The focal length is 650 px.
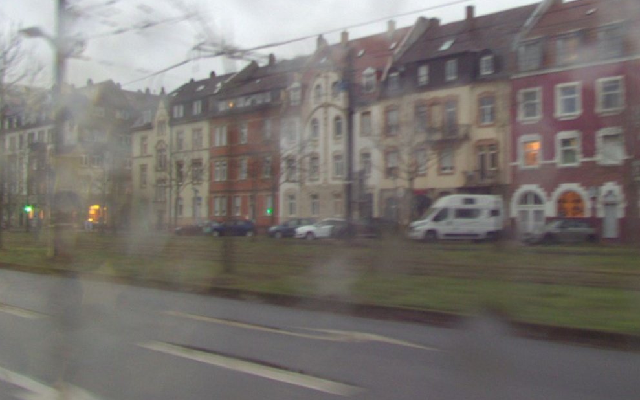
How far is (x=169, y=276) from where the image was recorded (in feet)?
50.9

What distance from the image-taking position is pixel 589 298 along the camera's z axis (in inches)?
370

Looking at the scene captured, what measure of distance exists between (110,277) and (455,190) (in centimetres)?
3435

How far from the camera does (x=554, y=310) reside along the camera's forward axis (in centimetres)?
791

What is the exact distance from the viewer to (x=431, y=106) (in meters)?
48.1

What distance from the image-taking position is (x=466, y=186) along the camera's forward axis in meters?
45.4

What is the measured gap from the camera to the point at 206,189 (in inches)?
2717

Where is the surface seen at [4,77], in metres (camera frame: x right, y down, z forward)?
(-10.68, -4.04, 22.98)

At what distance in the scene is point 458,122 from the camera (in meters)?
46.5

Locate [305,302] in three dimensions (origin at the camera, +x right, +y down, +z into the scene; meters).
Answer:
(-0.19, 1.50, 9.79)

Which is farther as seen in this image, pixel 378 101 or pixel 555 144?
pixel 378 101

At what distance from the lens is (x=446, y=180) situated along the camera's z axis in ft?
153

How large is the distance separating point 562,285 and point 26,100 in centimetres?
2004

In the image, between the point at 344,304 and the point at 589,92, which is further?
the point at 589,92

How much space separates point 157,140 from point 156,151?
45.7 inches

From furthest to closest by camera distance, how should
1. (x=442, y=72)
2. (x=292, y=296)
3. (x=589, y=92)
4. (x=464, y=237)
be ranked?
(x=442, y=72), (x=589, y=92), (x=464, y=237), (x=292, y=296)

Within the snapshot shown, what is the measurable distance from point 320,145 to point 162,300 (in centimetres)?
4569

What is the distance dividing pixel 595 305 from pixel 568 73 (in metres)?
35.8

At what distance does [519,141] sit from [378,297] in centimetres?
3613

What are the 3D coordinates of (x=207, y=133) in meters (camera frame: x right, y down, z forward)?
(-11.73, -6.81, 69.29)

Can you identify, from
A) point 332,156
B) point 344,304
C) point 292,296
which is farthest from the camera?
point 332,156

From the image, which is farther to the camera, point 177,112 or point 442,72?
point 177,112

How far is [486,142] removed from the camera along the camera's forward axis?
45.1 meters
